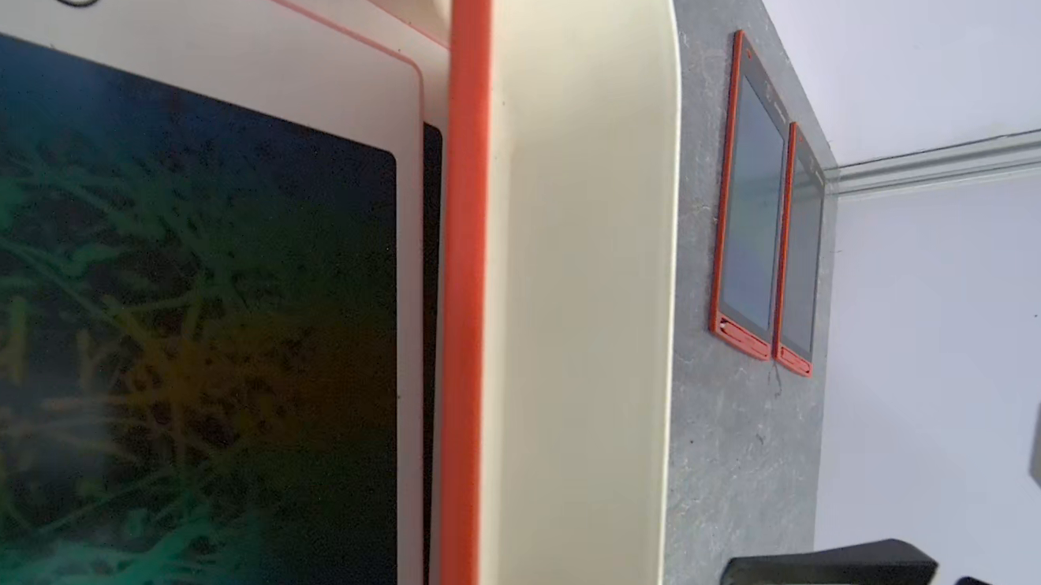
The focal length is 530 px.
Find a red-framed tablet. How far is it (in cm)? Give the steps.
Position in the image: (744, 297)
Opposite edges: (739, 349), (763, 69)
Span in pixels = √((763 − 739)² + (349 − 69)²) = 281 px
True span ≈ 22.9 cm
Distance = focal length × true span / span in pixels = 530 × 22.9 / 281 = 43.2 cm
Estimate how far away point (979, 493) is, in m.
0.633
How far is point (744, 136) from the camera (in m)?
0.433
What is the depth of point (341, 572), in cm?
15.4
